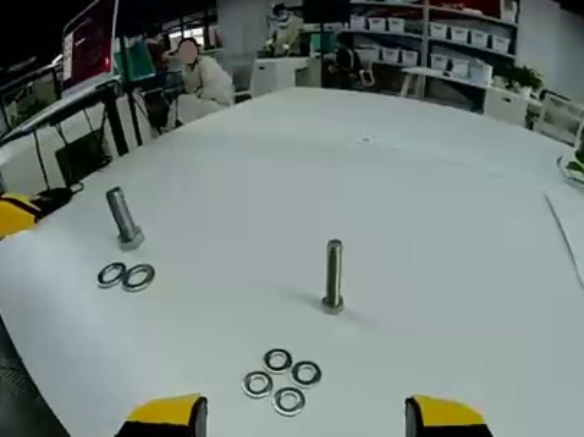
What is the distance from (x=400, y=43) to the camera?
13.998ft

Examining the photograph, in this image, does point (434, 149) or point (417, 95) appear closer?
point (434, 149)

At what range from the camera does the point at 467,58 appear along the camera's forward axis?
147.05 inches

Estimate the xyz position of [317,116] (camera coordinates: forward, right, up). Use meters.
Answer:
(0.720, 0.062, 0.253)

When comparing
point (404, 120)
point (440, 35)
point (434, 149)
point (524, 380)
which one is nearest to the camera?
point (524, 380)

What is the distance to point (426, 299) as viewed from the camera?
0.733 feet

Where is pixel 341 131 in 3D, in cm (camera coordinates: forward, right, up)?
(59.7, 9.8, 17.7)

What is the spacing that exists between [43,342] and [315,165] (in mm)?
414

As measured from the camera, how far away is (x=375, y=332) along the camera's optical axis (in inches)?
7.90

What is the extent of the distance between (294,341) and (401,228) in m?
0.174

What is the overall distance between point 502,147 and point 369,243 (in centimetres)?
53.7

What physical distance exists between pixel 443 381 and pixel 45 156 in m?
2.365

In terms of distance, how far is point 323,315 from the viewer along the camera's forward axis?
0.714ft

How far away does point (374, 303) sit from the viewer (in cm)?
22.4

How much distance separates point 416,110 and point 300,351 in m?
0.827

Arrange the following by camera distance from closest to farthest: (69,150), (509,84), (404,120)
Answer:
(404,120), (69,150), (509,84)

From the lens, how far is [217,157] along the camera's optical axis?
1.688 feet

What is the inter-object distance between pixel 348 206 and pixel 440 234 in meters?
0.109

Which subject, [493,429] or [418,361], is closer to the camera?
[493,429]

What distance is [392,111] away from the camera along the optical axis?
77.4 cm

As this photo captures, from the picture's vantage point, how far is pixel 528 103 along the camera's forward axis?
199.2 cm

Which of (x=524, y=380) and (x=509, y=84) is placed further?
(x=509, y=84)

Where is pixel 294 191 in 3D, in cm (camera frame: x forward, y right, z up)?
(38.5, 0.4, 3.5)
